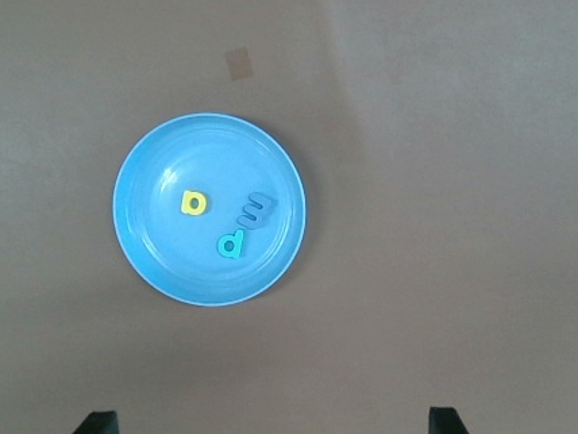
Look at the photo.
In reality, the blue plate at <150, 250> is 20 cm wide.
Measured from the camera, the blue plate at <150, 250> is 55 cm away.
